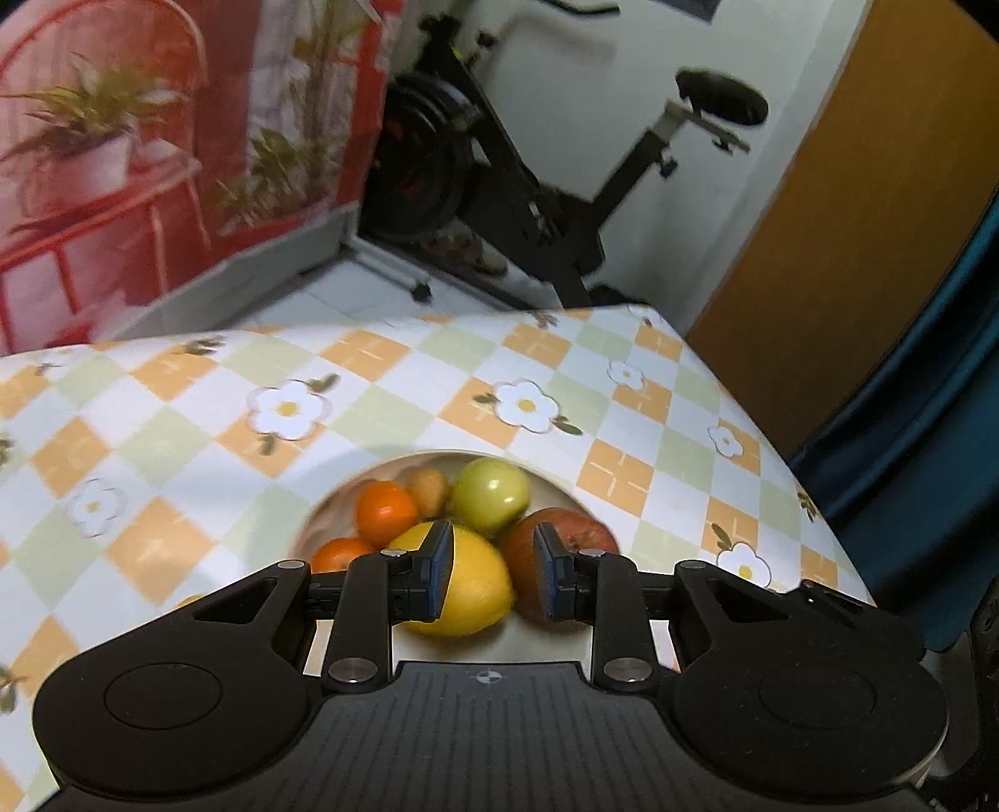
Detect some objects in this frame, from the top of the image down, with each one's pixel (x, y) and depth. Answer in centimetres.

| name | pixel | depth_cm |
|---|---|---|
| black exercise bike | [443, 153] | 103.4 |
| potted plant | [285, 180] | 83.8 |
| checkered floral tablecloth | [140, 478] | 23.7 |
| yellow fruit | [428, 486] | 26.2 |
| green apple | [487, 495] | 25.0 |
| orange fruit | [384, 510] | 23.7 |
| orange fruit | [336, 554] | 21.6 |
| yellow fruit | [480, 593] | 20.7 |
| round plate | [515, 638] | 24.1 |

